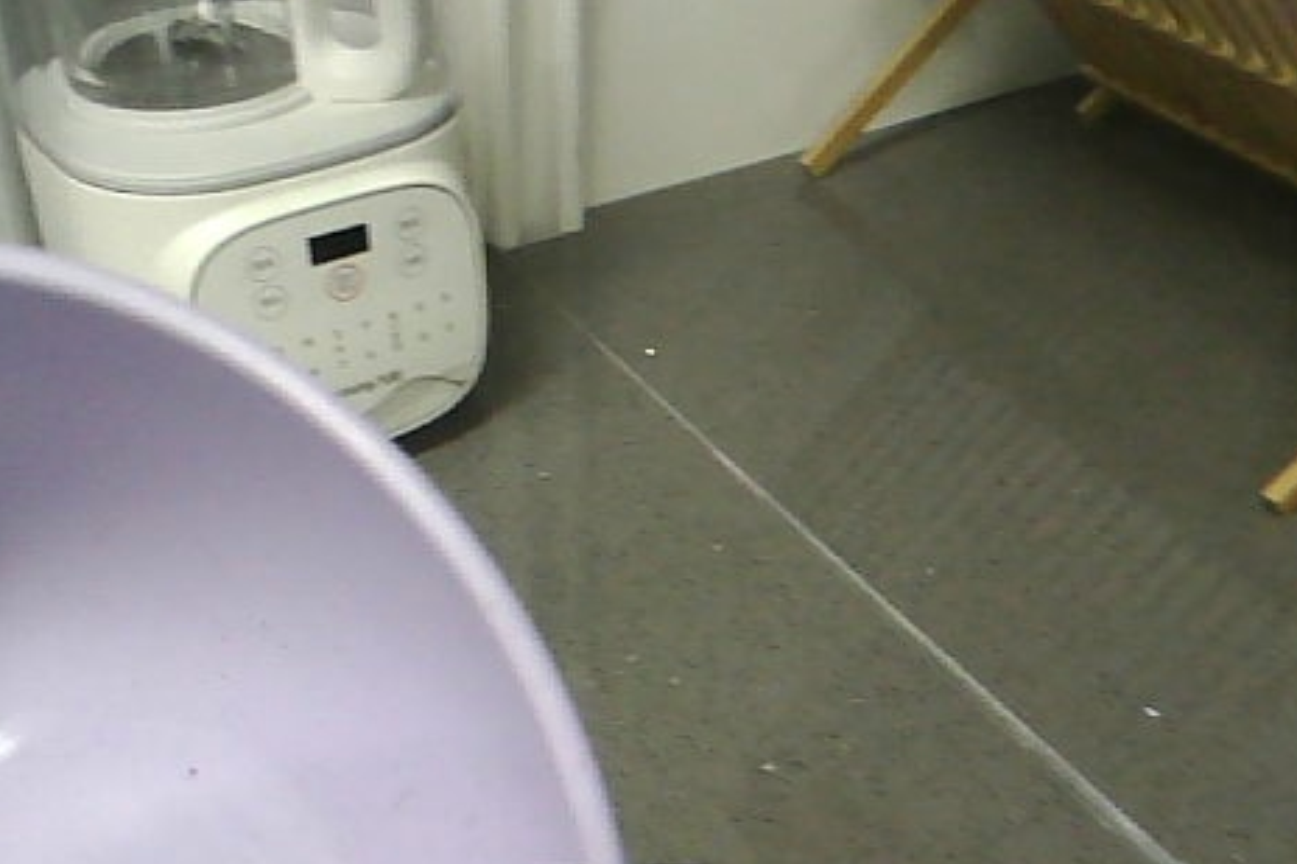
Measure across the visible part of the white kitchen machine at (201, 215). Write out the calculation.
Real span ≈ 21.1 cm
Opposite edges: (37, 215), (476, 215)
Span in pixels = 476 - 37 = 439 px
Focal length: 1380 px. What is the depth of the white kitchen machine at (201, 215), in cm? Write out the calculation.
Depth = focal length · real span / span in pixels = 1380 · 21.1 / 439 = 66.3 cm
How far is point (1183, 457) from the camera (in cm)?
74.3
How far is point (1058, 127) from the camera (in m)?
1.061
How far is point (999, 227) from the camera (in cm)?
94.5
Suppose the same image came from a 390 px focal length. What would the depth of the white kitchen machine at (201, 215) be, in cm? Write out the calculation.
Depth = focal length · real span / span in pixels = 390 · 21.1 / 439 = 18.7 cm
